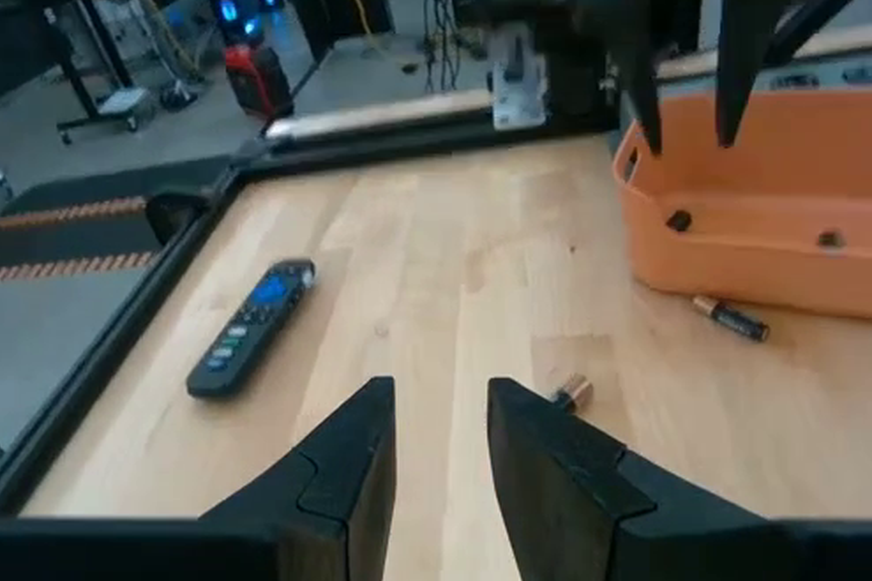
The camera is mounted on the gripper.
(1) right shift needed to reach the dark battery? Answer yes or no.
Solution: Yes
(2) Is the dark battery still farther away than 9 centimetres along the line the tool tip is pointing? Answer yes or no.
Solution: Yes
